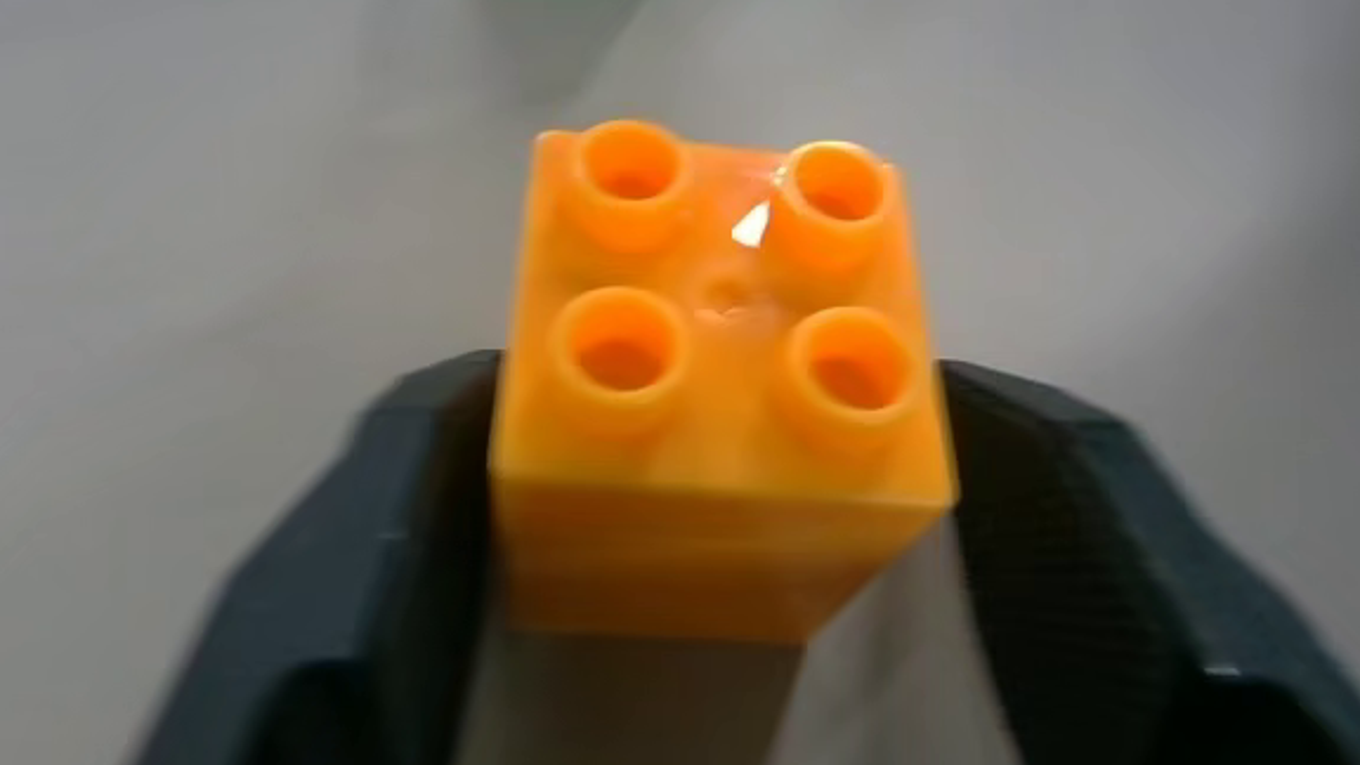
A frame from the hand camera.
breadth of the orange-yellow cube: 36 millimetres.
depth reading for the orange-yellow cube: 73 millimetres.
